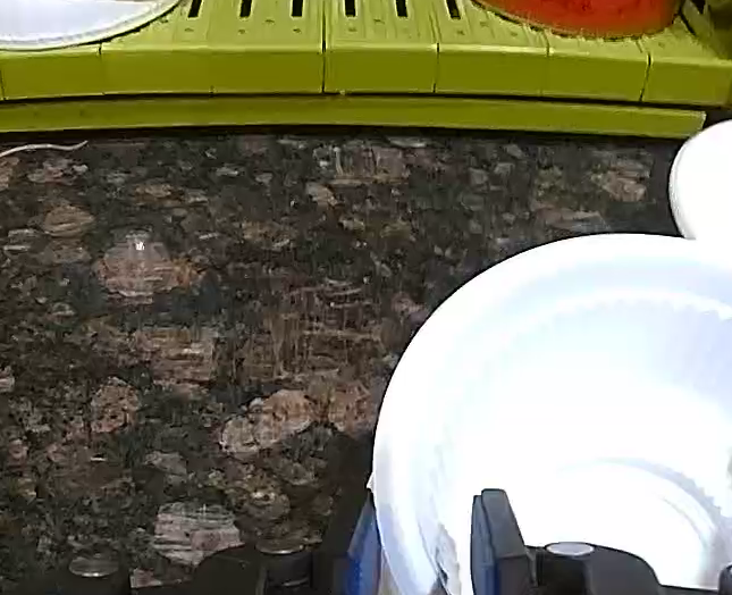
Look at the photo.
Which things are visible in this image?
White bowl, green slatted rack, speckled countertop, red round item, other white items, gripper
Answer this for the image: the large white ribbed bowl at 655,390 closer to the camera than the spot at 314,60? Yes or no?
yes
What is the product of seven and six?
The product of seven and six is forty-two.
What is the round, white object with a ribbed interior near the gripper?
A white bowl
What depth would a depth sensor at the camera report for the spot at 219,80 in millimetres? No need to be exact. Digits only.
355
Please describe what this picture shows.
A gripper is positioned at the rim of a white bowl on a dark speckled countertop, with a green slatted rack holding a white item and a red item at the top.
